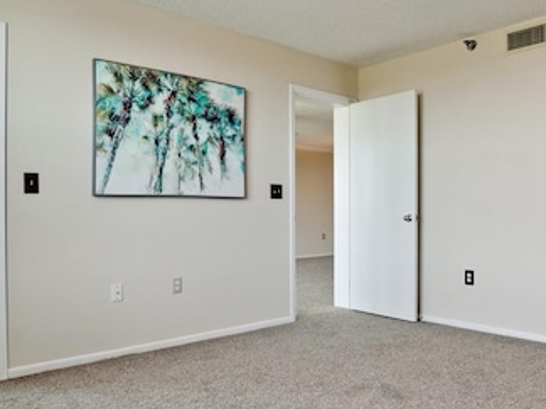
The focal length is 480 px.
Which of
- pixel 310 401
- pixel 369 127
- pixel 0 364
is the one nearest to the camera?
pixel 310 401

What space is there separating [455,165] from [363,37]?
1272 mm

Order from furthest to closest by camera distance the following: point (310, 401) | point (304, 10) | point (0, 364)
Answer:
point (304, 10), point (0, 364), point (310, 401)

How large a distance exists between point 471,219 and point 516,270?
1.73ft

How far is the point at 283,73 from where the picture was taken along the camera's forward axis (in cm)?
409

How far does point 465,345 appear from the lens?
323 centimetres

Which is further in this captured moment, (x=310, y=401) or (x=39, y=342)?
(x=39, y=342)

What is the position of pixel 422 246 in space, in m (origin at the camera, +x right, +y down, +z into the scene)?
(1.30, 0.37, 4.09)

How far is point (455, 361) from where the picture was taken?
2908mm

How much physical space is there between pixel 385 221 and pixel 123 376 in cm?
251

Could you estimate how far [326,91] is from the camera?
174 inches

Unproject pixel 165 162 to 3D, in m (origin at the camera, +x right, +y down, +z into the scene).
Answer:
(-0.72, -0.29, 3.41)

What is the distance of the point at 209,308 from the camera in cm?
363

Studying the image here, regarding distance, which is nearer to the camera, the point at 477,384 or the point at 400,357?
the point at 477,384

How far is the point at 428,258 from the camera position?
13.3 feet

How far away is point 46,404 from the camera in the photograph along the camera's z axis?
2.45m

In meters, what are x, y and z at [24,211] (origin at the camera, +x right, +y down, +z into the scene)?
(-1.40, 0.04, 2.91)

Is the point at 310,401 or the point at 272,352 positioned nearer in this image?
the point at 310,401

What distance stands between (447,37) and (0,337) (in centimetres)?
368

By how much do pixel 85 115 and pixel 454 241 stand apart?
2.87m

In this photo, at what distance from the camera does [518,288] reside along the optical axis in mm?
3425

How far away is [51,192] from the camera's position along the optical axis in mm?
3001

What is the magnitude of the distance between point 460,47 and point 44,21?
297 cm
